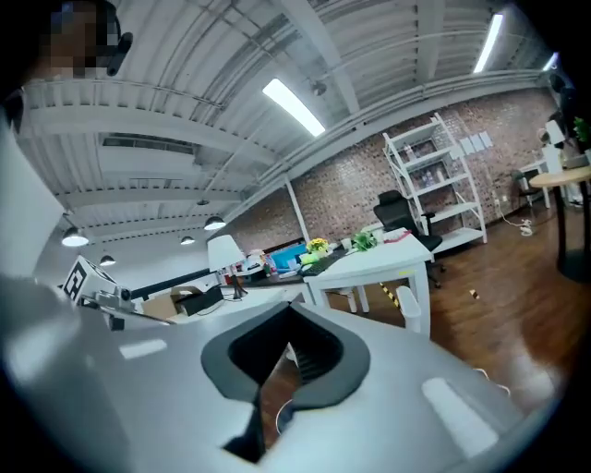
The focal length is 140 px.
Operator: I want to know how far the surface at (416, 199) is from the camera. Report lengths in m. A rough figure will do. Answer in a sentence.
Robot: The z-distance from the camera to the surface at (416, 199) is 1.5 m.
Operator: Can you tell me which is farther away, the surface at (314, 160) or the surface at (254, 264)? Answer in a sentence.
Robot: Between the surface at (254, 264) and the surface at (314, 160), the one that lies farther from the camera is the surface at (314, 160).
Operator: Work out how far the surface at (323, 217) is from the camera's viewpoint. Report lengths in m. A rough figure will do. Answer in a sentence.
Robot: From the lens, the surface at (323, 217) is about 3.0 m away.
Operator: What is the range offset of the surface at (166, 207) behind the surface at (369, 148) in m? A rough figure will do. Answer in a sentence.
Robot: Depth-wise, the surface at (166, 207) exceeds the surface at (369, 148) by 1.0 m.
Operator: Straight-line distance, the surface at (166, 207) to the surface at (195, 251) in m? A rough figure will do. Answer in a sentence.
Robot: The 3D distance between the surface at (166, 207) and the surface at (195, 251) comes to 2.3 m.
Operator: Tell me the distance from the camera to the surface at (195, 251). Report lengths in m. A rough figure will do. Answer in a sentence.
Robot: The distance from the camera to the surface at (195, 251) is 5.0 m.
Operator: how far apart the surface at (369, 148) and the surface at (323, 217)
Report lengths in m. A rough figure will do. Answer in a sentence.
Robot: The distance separating the surface at (369, 148) and the surface at (323, 217) is roughly 1.7 m.
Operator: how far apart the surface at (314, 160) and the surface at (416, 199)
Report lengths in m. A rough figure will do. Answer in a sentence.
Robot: The estimated distance from the surface at (416, 199) to the surface at (314, 160) is 2.2 m.
